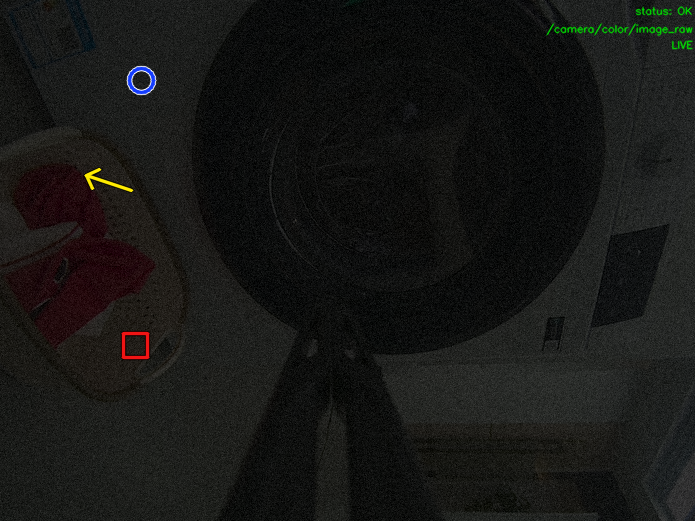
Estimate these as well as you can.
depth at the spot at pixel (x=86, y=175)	409 millimeters
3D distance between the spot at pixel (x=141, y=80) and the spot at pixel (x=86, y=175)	131 millimeters
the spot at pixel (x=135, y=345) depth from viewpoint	461 millimeters
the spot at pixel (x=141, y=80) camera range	396 millimeters
